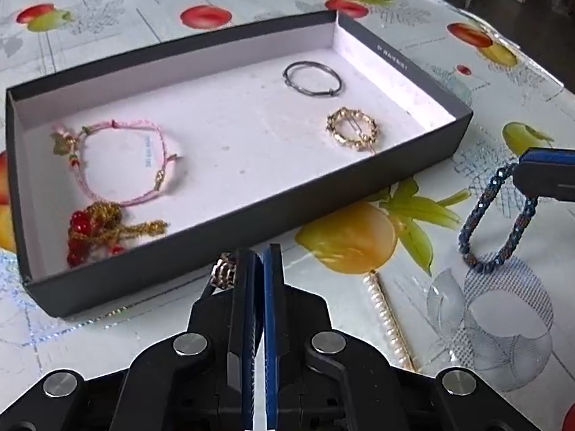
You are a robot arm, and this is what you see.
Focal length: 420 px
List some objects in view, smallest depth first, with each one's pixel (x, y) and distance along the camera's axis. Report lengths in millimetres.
1. pink braided bracelet: [67, 143]; 272 mm
2. shallow black box: [259, 163]; 274 mm
3. gold beaded bracelet: [367, 130]; 303 mm

